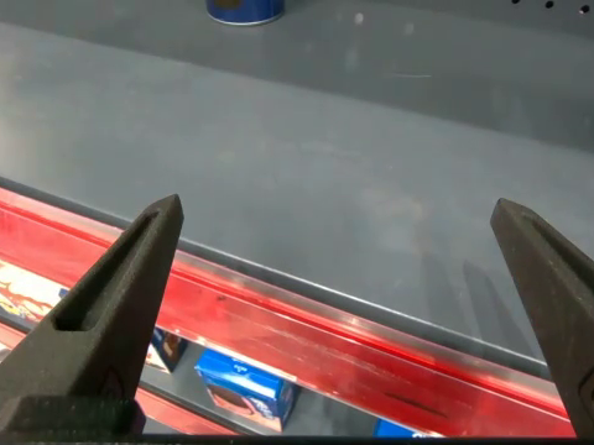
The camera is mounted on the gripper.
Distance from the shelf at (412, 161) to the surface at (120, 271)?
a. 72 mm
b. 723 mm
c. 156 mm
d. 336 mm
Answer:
c
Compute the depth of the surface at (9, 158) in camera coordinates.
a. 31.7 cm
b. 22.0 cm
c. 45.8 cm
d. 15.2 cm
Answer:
b
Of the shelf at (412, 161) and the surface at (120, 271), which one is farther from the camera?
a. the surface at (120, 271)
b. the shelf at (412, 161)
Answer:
b
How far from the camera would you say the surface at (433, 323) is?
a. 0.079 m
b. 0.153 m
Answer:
b
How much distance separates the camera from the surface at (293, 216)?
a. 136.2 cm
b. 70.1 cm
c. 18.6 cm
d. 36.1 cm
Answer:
c
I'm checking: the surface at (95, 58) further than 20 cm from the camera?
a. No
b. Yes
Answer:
b
